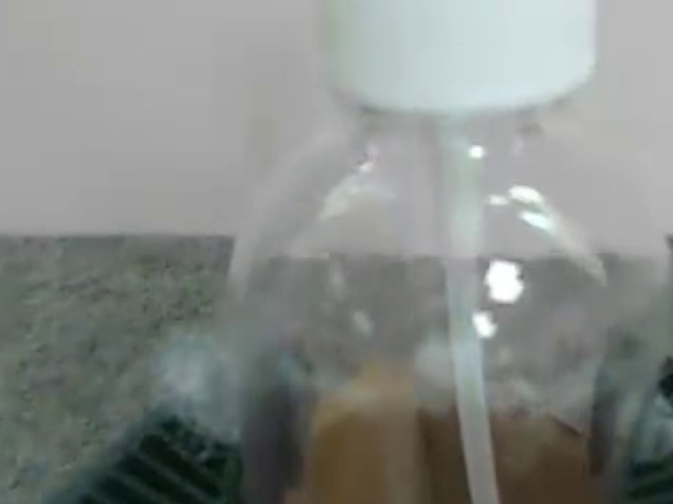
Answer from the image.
**Would you say the spot at pixel [296, 133] is behind the spot at pixel [41, 443], depth-wise, from the camera's view?**
yes

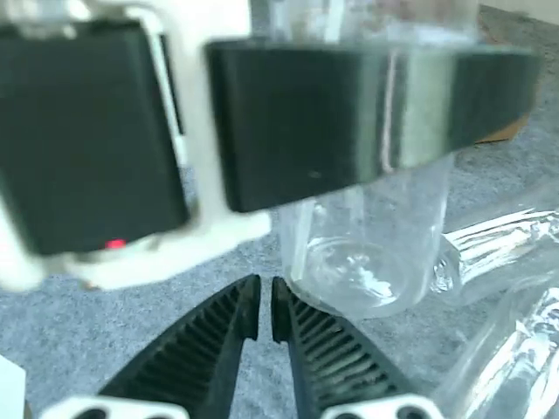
**Would you say the spot at pixel [404, 396] is behind the spot at pixel [233, 332], depth-wise, from the camera's view?**
no

